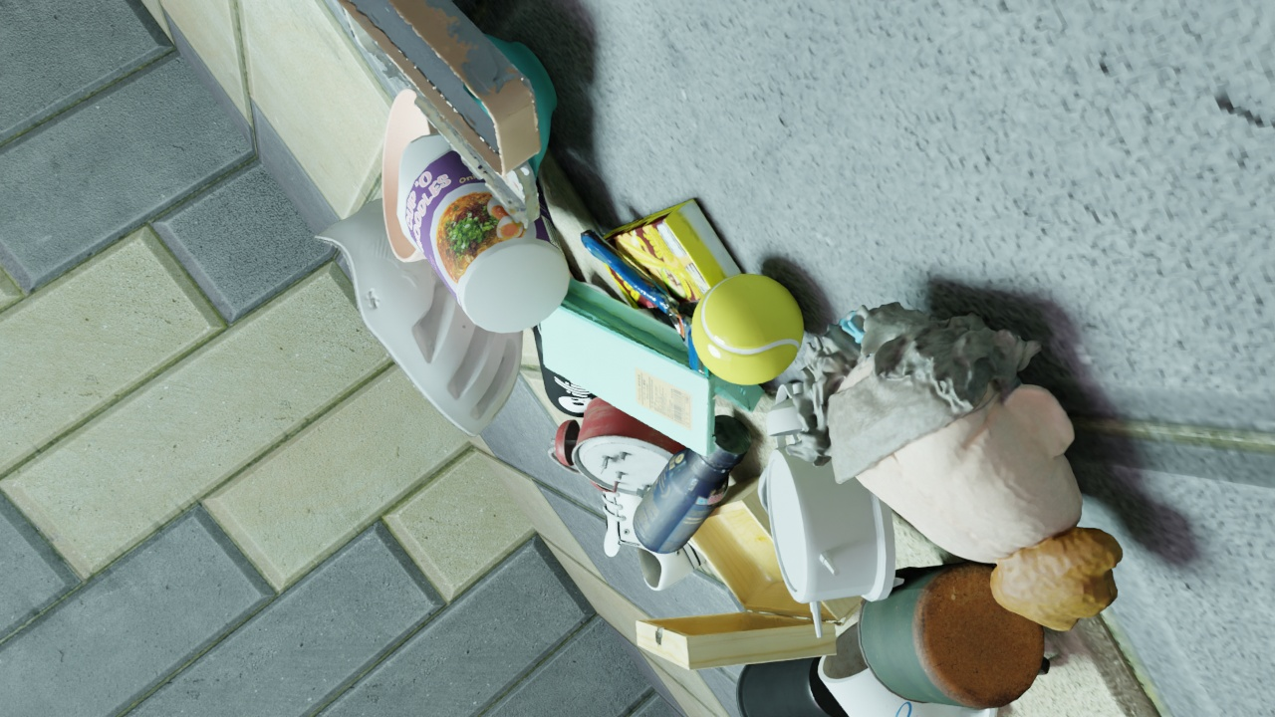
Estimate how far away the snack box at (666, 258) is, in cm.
63.1
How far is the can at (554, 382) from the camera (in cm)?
84.7
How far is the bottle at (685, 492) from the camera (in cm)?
78.2
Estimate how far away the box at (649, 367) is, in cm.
68.8
